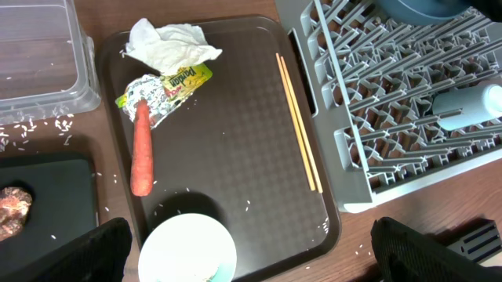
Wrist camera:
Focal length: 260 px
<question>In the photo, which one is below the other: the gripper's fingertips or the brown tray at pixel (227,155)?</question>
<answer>the gripper's fingertips</answer>
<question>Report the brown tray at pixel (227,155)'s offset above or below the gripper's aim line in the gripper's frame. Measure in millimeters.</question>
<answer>121 millimeters down</answer>
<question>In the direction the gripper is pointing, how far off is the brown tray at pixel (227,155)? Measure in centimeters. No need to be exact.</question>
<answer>27 centimeters</answer>
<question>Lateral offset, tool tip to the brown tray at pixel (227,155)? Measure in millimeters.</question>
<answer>39 millimeters to the left</answer>
